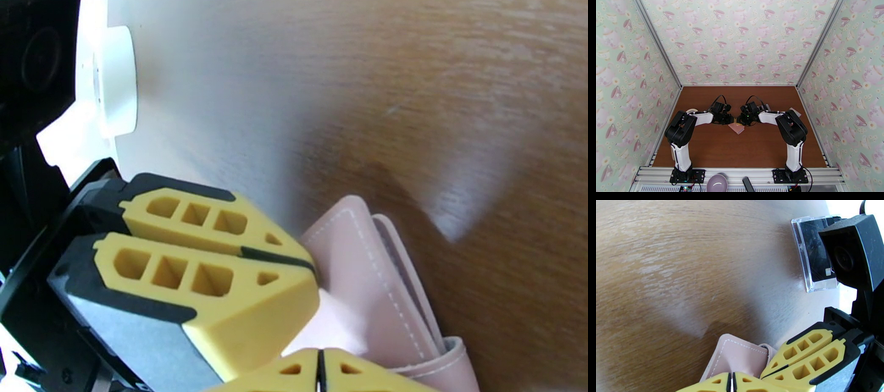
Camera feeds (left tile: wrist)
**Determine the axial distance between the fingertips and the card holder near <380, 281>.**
The approach depth from the fingertips to the card holder near <380, 281> is about 0.8cm.

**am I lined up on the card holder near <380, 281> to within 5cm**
Yes

